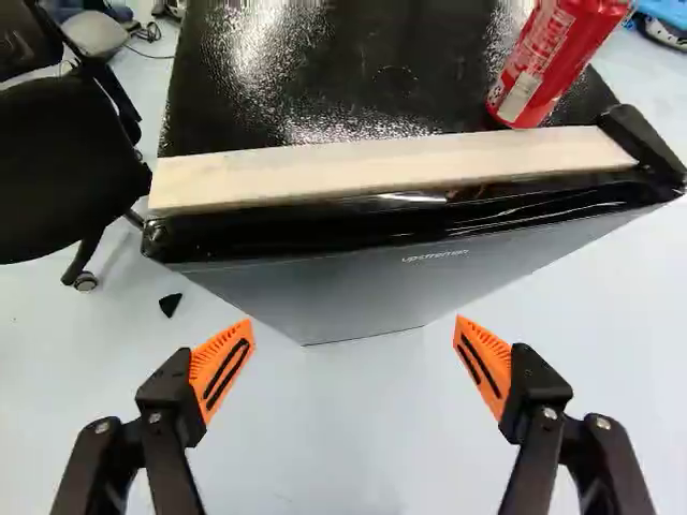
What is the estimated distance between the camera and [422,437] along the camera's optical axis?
82.2 cm

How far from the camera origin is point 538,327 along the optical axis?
963 millimetres

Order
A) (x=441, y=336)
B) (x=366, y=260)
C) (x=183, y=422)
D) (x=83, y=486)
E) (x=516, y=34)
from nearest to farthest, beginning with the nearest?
1. (x=83, y=486)
2. (x=183, y=422)
3. (x=366, y=260)
4. (x=516, y=34)
5. (x=441, y=336)

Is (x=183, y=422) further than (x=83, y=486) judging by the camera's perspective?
Yes

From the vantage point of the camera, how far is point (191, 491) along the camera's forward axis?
8.0 cm

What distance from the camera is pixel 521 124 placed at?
0.753 feet

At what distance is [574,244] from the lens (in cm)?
29.5

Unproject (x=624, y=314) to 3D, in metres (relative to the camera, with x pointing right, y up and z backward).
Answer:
(1.117, -0.188, -1.026)

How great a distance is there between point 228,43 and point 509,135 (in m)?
0.29

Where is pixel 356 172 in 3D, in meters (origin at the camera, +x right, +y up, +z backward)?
(0.003, 0.079, -0.208)

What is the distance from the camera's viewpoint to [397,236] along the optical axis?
20.8 centimetres

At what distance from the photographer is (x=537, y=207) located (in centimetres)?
21.8

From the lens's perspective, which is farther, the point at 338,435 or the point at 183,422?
the point at 338,435

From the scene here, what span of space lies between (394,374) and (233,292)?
2.477 feet

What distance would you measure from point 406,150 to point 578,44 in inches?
5.20

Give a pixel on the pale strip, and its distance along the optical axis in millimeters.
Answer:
(376,173), 209 millimeters

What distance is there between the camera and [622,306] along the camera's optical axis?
1.04m

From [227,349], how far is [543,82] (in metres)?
0.30
